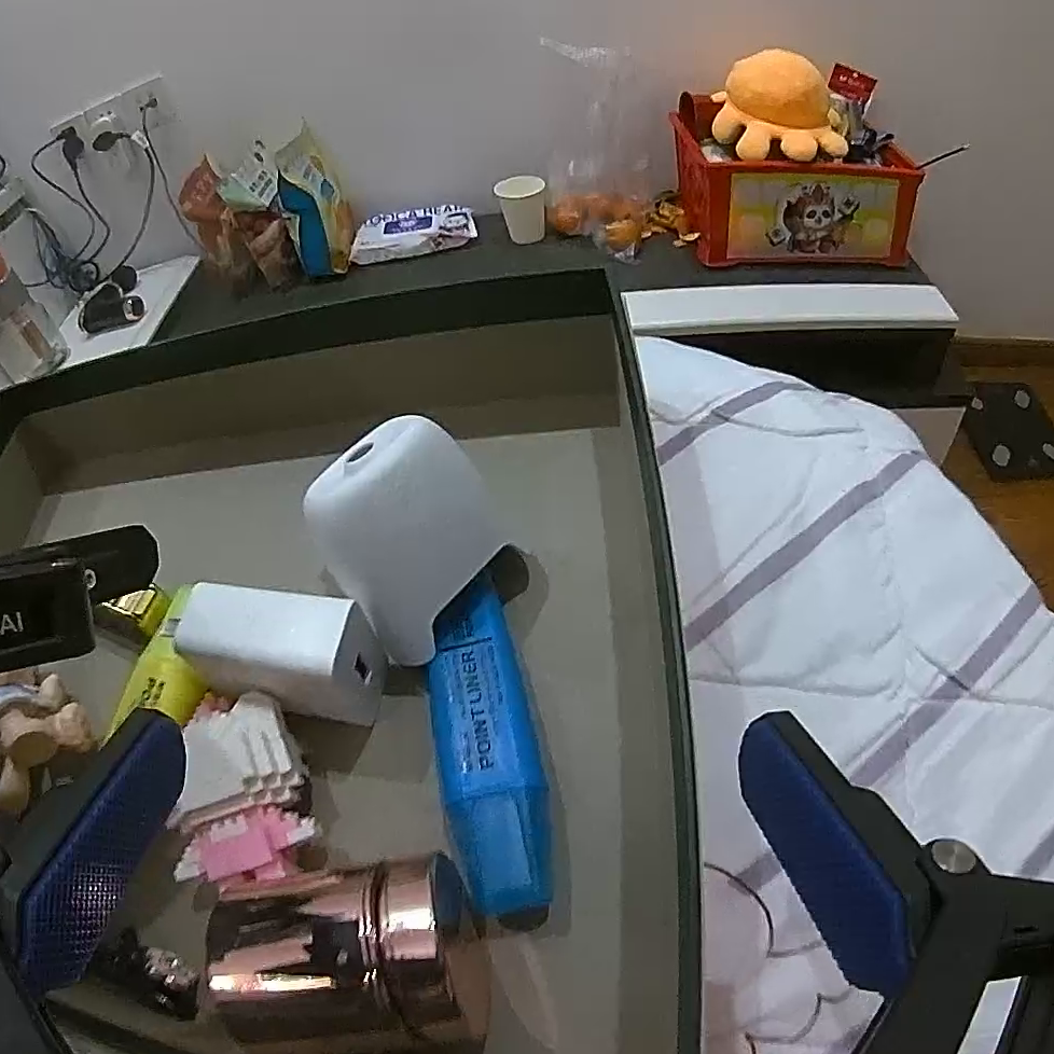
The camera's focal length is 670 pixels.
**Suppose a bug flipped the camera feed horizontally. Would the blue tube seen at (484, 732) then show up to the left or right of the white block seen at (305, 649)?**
left

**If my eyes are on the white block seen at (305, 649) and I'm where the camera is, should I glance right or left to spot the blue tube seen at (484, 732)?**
right

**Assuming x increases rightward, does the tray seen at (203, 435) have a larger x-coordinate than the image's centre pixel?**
no

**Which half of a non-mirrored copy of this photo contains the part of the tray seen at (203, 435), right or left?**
left

